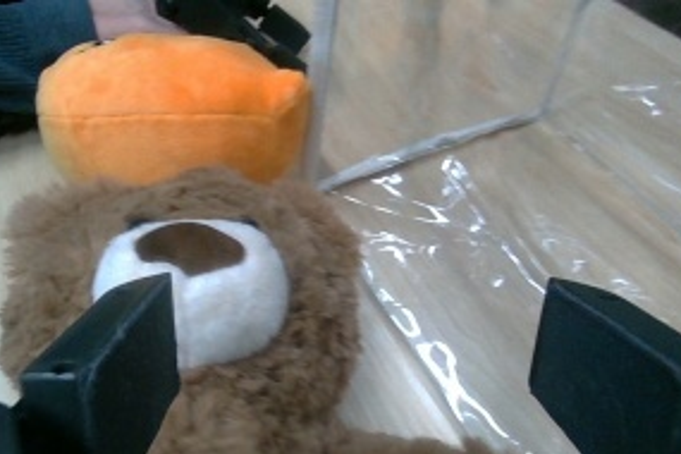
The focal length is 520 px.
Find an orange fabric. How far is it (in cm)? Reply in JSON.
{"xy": [161, 103], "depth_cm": 24.7}
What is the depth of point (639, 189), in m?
0.341
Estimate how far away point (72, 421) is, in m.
0.065
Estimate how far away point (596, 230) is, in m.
0.319
